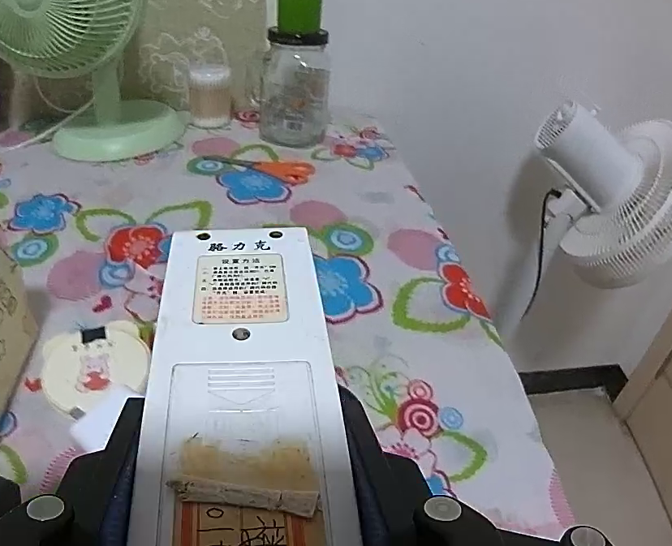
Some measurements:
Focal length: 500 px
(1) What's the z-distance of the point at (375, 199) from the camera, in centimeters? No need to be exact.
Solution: 51 cm
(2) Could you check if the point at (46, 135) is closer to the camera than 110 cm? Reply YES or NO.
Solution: YES
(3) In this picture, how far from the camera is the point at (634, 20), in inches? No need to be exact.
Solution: 27 in
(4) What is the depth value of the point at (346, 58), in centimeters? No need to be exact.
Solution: 68 cm
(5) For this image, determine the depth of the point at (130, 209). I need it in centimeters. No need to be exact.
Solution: 45 cm
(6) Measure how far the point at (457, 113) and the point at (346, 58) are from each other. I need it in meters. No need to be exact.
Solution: 0.20 m
